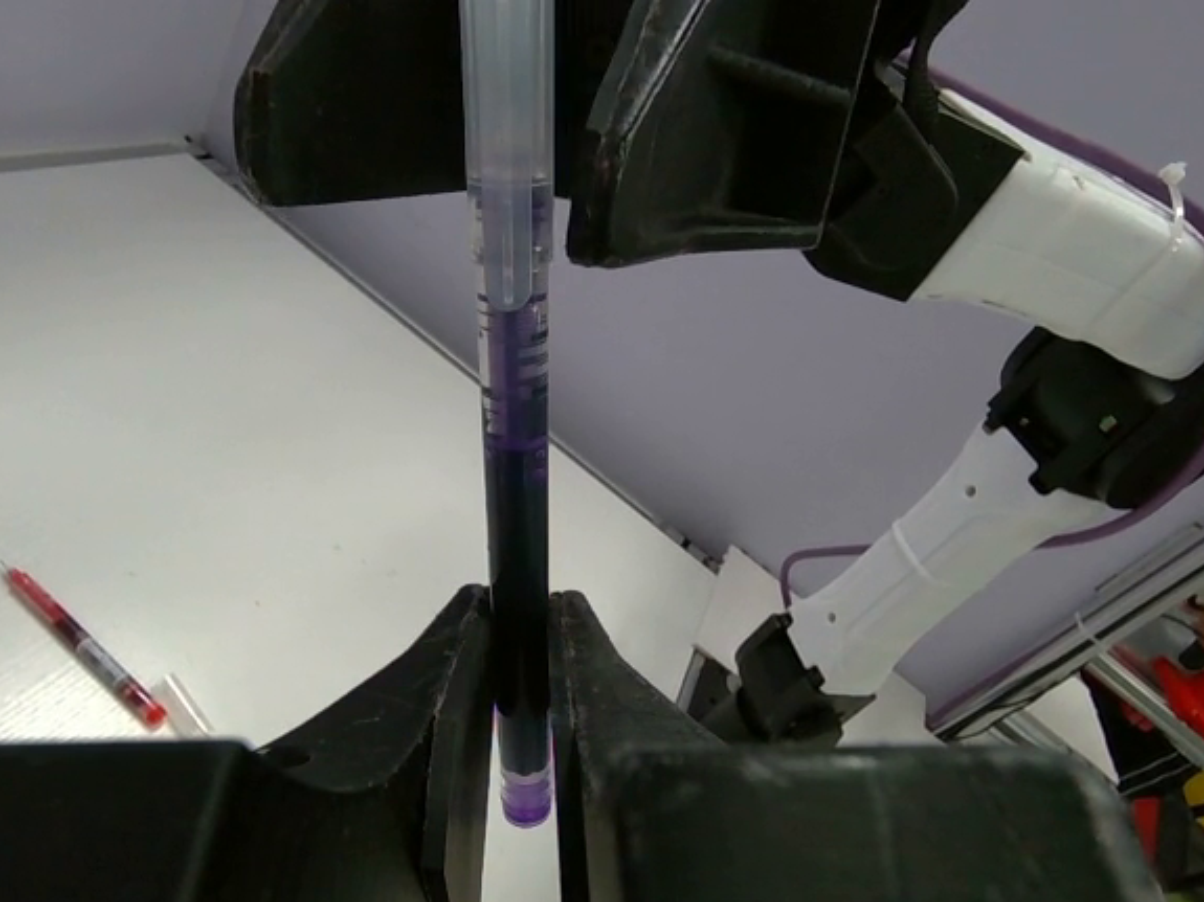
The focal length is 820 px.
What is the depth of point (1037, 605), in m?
0.797
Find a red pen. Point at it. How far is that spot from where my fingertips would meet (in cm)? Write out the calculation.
Where the fingertips would meet: pixel (522, 603), depth ≈ 14.9 cm
Red pen: pixel (76, 637), depth ≈ 43.3 cm
Ahead = object depth - fingertip depth = 43.3 - 14.9 = 28.4 cm
Right of the fingertips ≈ -24.9 cm
Down from the fingertips ≈ 4.9 cm
Total distance = sqrt(ahead^2 + right^2 + down^2) = sqrt(28.4^2 + (-24.9)^2 + 4.9^2) = 38.1 cm
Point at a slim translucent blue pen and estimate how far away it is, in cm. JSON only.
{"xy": [518, 480], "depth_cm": 11.7}
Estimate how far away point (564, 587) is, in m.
0.694
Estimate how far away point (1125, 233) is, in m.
0.306
